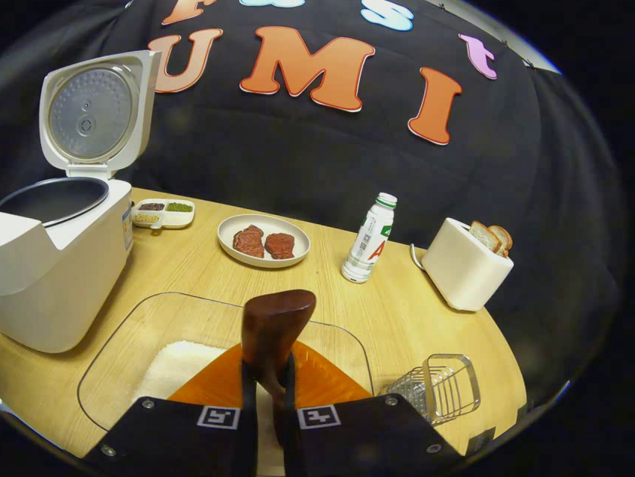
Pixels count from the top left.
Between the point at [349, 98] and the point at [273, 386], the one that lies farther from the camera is the point at [349, 98].
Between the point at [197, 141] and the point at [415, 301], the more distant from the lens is the point at [197, 141].
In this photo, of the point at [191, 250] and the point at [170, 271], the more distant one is the point at [191, 250].
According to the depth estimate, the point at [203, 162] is 69 cm from the camera.
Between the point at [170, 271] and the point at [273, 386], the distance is 36 cm.
